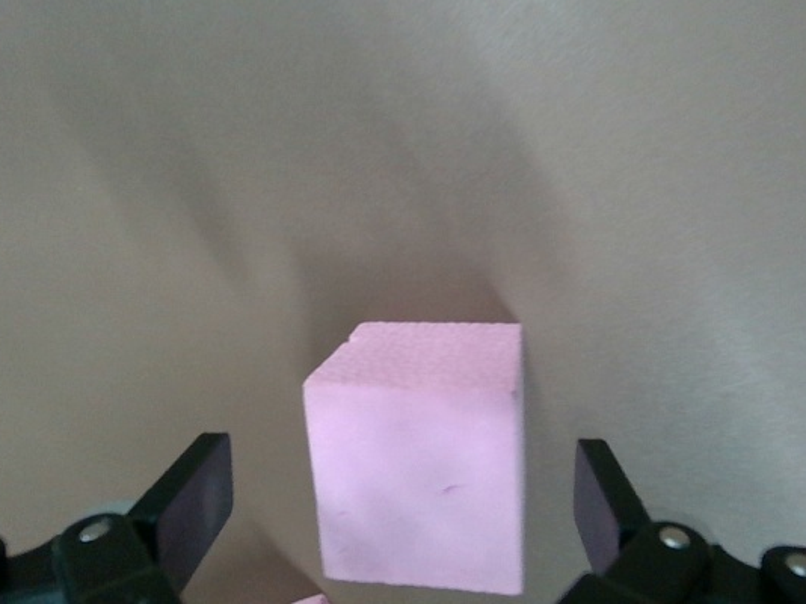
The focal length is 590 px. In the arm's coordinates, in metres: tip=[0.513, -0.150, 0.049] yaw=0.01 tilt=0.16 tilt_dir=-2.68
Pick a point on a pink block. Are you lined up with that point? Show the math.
Pink block: at (414, 408)
Going straight down, the gripper lands at: (404, 469)
Error right in the image: about 0.004 m
Error up in the image: about 0.019 m
Image right, in the arm's axes = (cos(yaw), sin(yaw)) = (cos(0.01), sin(0.01)) = (1.000, 0.010)
Image up, in the arm's axes = (-sin(yaw), cos(yaw)) = (-0.010, 1.000)
Move = error right * image right + error up * image up = 0.004 * (1.000, 0.010) + 0.019 * (-0.010, 1.000) = (0.004, 0.019) m
New position = tip + move = (0.513, -0.150) + (0.004, 0.019) = (0.517, -0.131) m
Length of the move = sqrt(0.004^2 + 0.019^2) = 0.019 m
Lined up (within 0.02 m)? 0.019 < 0.02, so yes
